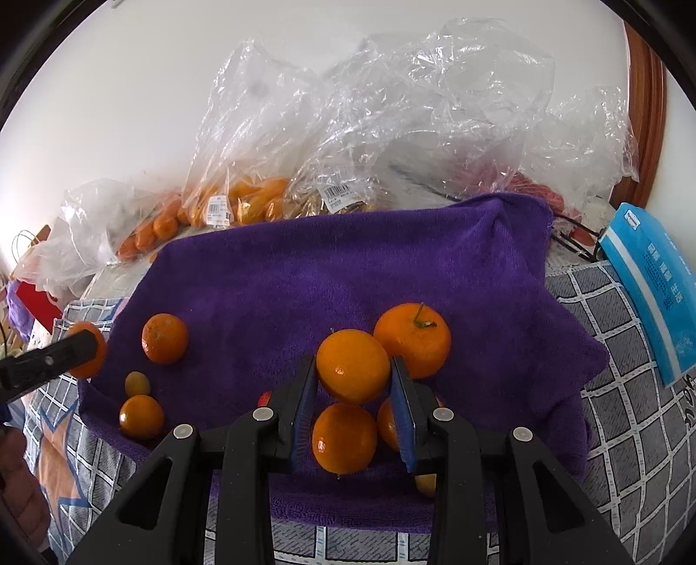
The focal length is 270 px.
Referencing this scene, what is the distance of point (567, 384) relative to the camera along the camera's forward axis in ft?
0.31

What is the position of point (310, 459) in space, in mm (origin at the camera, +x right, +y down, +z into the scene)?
(-23, 87, 123)

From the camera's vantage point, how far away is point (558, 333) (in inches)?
4.41

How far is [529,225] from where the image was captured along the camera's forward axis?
0.597ft

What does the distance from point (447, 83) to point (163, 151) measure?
42.8 cm

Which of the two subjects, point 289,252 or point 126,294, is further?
point 126,294

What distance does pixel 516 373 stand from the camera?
0.432 ft

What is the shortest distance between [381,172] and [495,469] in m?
0.23

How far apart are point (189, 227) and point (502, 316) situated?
399 millimetres

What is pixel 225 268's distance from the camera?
0.756ft

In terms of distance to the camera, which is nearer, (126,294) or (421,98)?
(421,98)

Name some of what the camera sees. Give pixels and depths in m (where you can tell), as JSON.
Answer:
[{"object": "little greenish-yellow fruit", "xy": [137, 383], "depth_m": 0.145}, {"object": "stemmed orange", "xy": [412, 339], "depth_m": 0.128}, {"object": "purple towel", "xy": [348, 270], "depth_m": 0.210}, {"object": "smaller orange", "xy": [353, 365], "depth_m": 0.103}, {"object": "blue packet", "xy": [653, 287]}]

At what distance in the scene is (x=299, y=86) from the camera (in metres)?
0.22

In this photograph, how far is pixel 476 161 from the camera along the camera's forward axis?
0.19 metres

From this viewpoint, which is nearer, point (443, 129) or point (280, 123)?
point (443, 129)

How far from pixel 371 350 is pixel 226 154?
0.961 feet

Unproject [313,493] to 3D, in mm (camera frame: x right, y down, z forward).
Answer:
(-19, 98, 106)

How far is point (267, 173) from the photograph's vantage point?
0.904 ft
